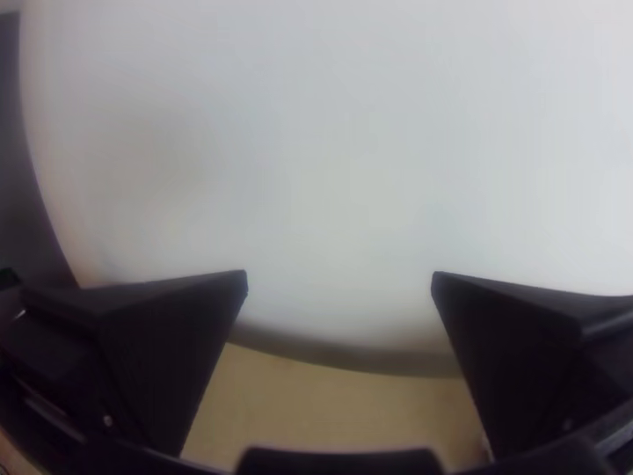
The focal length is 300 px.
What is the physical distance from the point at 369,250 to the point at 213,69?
1.366 ft

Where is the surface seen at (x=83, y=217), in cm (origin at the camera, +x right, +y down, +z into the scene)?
(-86.2, -4.1, 87.0)

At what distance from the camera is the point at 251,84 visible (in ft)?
1.409

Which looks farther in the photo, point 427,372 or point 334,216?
point 427,372

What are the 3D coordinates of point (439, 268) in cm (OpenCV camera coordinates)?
(21.2, 5.8, 49.5)

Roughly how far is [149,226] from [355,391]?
62.2 centimetres

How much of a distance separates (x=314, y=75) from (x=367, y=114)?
99 mm

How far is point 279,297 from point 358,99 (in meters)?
0.444

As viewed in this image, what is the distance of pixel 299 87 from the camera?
0.409 meters

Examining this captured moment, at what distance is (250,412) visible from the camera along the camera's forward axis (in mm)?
448

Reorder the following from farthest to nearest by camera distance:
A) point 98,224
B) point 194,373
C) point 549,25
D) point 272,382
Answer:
1. point 98,224
2. point 272,382
3. point 549,25
4. point 194,373

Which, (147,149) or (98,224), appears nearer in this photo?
(147,149)

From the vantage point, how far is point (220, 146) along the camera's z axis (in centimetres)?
50.7

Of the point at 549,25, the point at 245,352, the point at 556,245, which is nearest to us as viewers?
the point at 549,25

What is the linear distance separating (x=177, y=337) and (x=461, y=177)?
0.428m

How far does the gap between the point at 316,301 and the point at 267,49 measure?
1.584 ft

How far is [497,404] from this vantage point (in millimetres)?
62

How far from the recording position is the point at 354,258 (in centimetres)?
53.7

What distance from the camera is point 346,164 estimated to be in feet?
1.475

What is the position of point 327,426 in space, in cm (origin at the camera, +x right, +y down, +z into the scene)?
(1.1, 30.4, 41.6)

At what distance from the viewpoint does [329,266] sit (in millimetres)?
566

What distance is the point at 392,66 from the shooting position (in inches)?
13.82
